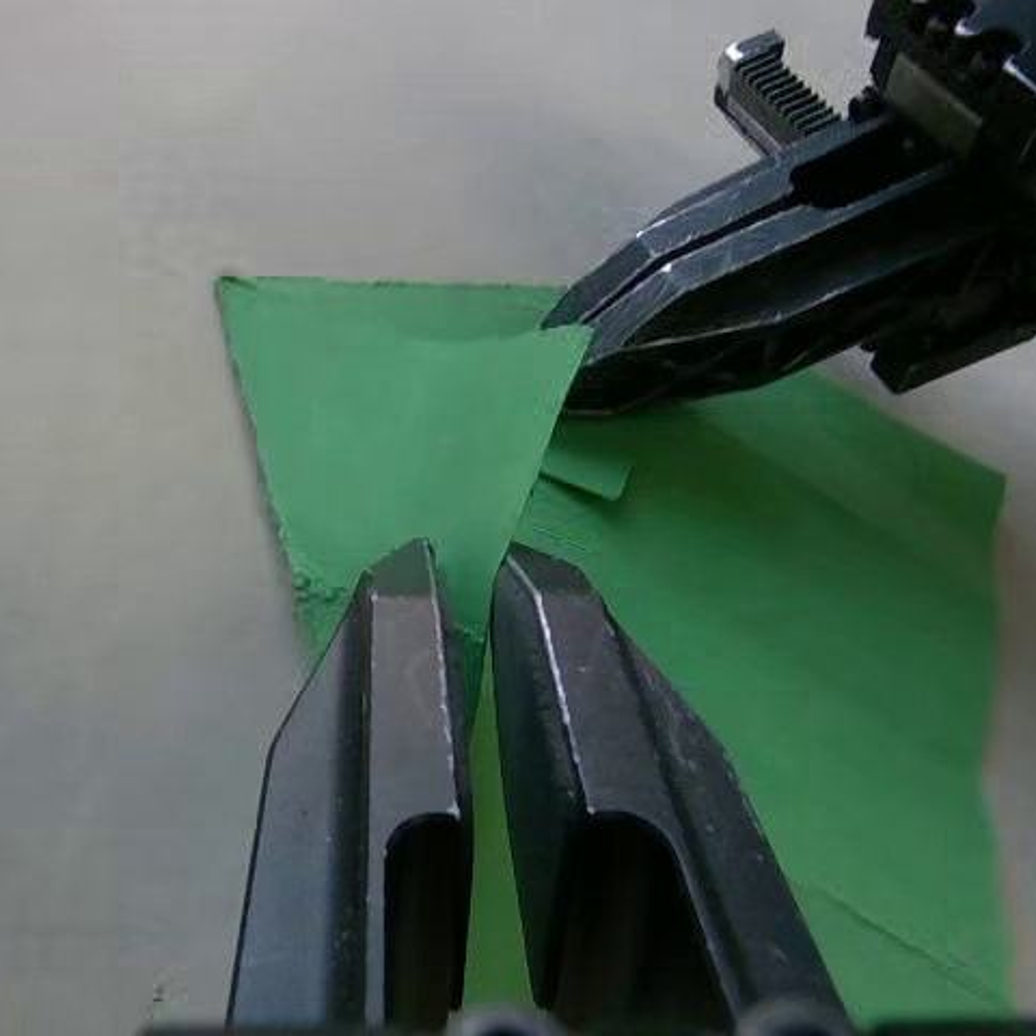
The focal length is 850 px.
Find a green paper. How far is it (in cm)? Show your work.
Position in the image: (791, 549)
Opposite edges: (256, 281), (978, 782)
Size in the image = sqrt((978 - 256)**2 + (782 - 281)**2) = 879 px
Actual size ~ 13.5 cm
Depth = focal length * actual size / size in the image = 850 * 13.5 / 879 = 13.1 cm
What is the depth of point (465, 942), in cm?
6.5
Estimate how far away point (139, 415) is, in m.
0.12
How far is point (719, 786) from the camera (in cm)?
6.5
